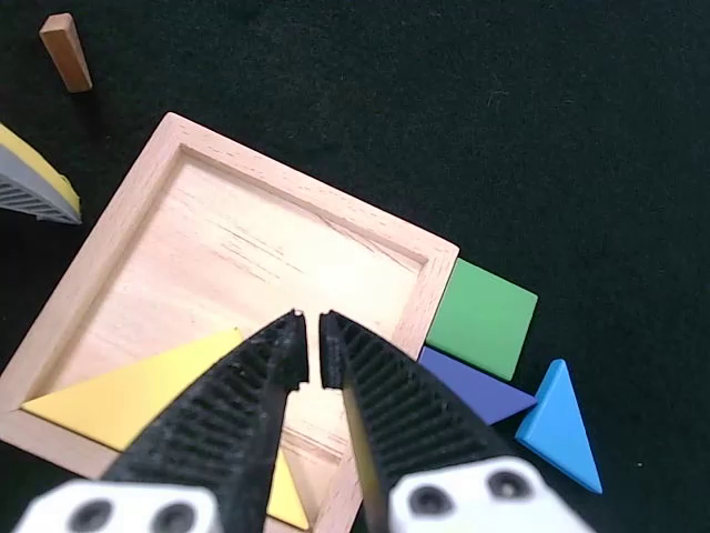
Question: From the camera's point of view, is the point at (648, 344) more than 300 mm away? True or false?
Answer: false

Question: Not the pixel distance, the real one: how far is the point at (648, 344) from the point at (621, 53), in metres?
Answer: ~0.137 m

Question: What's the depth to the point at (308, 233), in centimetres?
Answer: Roughly 19.1 cm.

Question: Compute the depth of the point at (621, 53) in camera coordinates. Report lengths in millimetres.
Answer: I'd say 240 mm.

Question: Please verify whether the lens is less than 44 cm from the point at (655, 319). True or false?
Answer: true

